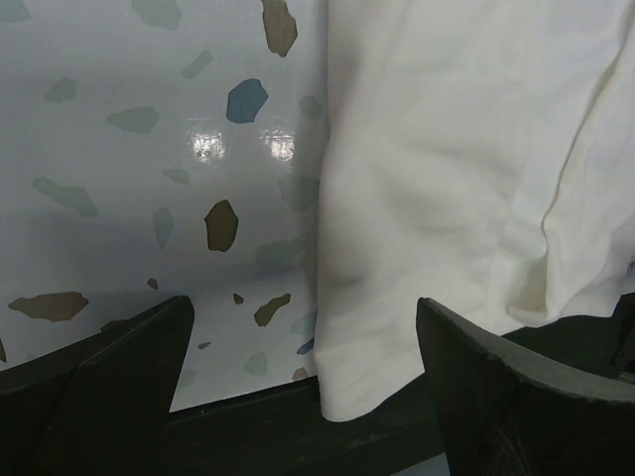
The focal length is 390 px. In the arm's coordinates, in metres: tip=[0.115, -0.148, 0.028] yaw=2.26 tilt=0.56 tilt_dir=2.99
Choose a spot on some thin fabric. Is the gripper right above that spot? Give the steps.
Thin fabric: pixel (477, 192)
Going straight down, the gripper lands at: (283, 278)
Offset right in the picture ≈ 0.104 m
Offset up in the picture ≈ 0.023 m
Picture right, in the arm's axes = (cos(yaw), sin(yaw)) = (cos(2.26), sin(2.26)) = (-0.636, 0.772)
Picture up, in the arm's axes = (-sin(yaw), cos(yaw)) = (-0.772, -0.636)
Move = offset right · picture right + offset up · picture up = 0.104 · (-0.636, 0.772) + 0.023 · (-0.772, -0.636) = (-0.084, 0.066) m
Target = tip + move = (0.115, -0.148) + (-0.084, 0.066) = (0.031, -0.082) m
Length of the move = √((-0.084)² + 0.066²) = 0.107 m
Lined up (within 0.02 m)? 0.107 ≥ 0.02, so no
